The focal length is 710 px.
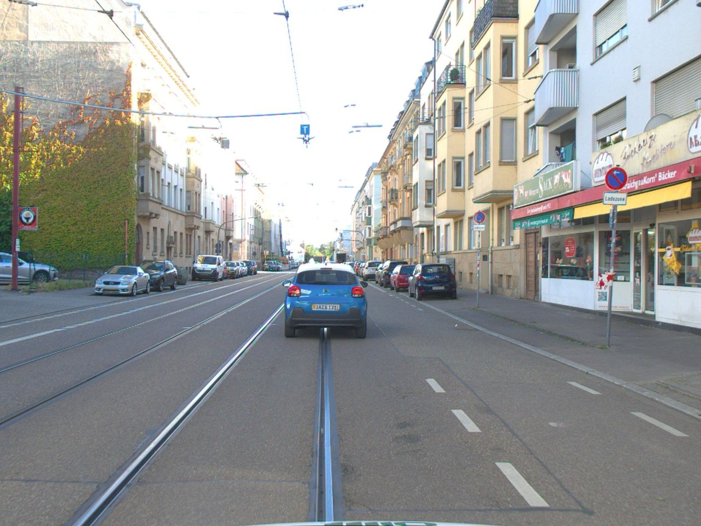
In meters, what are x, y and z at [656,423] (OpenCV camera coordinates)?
(3.12, 1.55, 7.24)

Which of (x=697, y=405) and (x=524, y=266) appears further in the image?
(x=524, y=266)

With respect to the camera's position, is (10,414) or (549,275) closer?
(10,414)

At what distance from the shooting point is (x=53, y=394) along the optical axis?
843cm

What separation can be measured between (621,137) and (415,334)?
24.8 feet

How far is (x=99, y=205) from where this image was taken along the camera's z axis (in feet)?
147

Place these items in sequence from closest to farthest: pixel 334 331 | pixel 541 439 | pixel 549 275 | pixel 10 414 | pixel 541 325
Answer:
pixel 541 439 < pixel 10 414 < pixel 334 331 < pixel 541 325 < pixel 549 275

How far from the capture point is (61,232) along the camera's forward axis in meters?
44.7

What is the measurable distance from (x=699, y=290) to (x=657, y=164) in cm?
269

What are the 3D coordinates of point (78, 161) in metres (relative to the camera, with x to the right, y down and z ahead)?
(-17.34, -6.17, 44.82)

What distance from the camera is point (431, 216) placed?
50310 mm

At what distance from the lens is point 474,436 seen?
6.61 metres

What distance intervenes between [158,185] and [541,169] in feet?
102

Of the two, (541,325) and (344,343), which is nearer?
(344,343)

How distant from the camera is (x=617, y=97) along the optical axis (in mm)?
18894

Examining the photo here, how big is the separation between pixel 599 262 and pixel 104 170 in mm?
34066

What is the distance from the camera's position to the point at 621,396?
28.7 feet

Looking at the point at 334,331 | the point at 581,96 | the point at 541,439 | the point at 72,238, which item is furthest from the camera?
the point at 72,238

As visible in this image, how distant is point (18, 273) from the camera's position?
97.3 ft

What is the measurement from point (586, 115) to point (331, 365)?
13574 mm

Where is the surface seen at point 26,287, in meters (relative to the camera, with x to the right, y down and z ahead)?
(-15.35, 1.11, 33.32)

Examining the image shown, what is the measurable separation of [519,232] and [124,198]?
2706 cm

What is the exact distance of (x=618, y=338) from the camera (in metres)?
14.7
